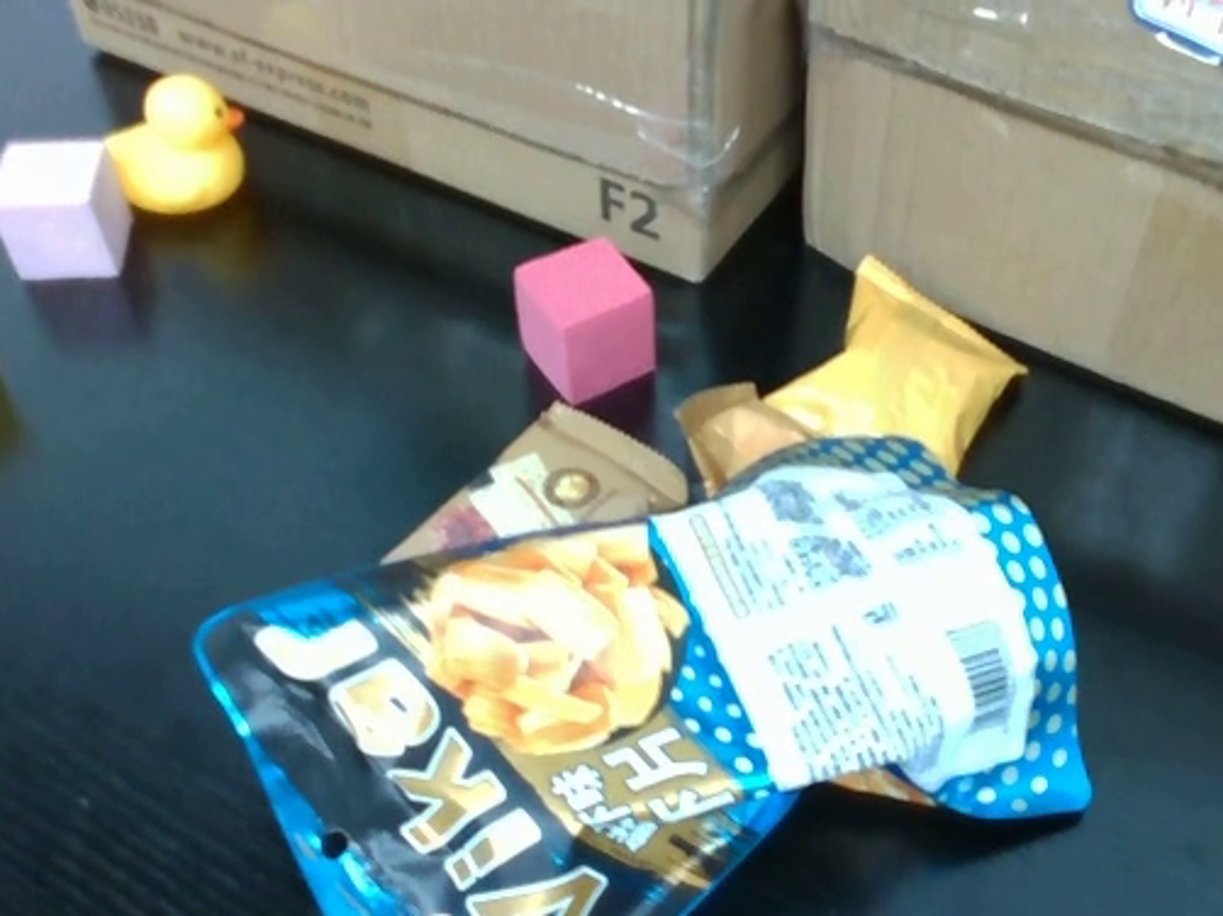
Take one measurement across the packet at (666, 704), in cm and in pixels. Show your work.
Physical size ~ 23.0 cm
Opposite edges: (309, 880), (1035, 523)
Size in pixels = sqrt((1035 - 309)**2 + (880 - 523)**2) = 809 px
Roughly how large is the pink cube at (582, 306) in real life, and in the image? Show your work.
Physical size ~ 5.1 cm
Opposite edges: (563, 252), (613, 389)
Size in pixels = sqrt((613 - 563)**2 + (389 - 252)**2) = 146 px
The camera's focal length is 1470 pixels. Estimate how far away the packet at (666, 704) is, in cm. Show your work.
Distance from the camera = focal length * physical size / size in pixels = 1470 * 23.0 / 809 = 41.8 cm
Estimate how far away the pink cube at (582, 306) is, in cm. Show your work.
Distance from the camera = focal length * physical size / size in pixels = 1470 * 5.1 / 146 = 51.3 cm
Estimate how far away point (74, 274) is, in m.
0.561
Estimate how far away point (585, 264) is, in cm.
53.0
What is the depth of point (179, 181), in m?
0.575
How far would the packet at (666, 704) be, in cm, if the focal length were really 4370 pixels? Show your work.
Distance from the camera = focal length * physical size / size in pixels = 4370 * 23.0 / 809 = 124.2 cm
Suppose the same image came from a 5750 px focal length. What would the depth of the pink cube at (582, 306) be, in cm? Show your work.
Distance from the camera = focal length * physical size / size in pixels = 5750 * 5.1 / 146 = 200.9 cm
